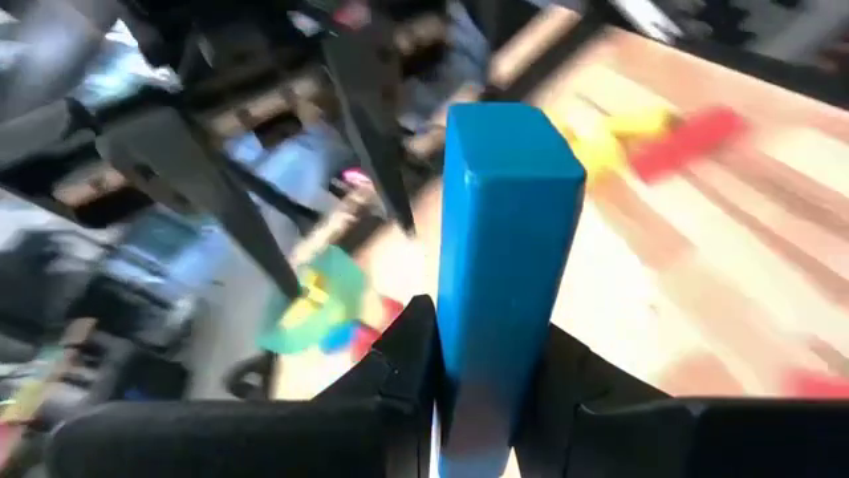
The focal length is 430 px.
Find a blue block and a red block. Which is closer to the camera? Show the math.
Blue block: pixel (514, 177), depth ≈ 5.3 cm
Red block: pixel (709, 128), depth ≈ 37.7 cm
Comparison: 5.3 < 37.7
Closer to the camera: blue block
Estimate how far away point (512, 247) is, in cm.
5.8
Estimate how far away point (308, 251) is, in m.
0.911
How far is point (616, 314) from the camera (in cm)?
35.6
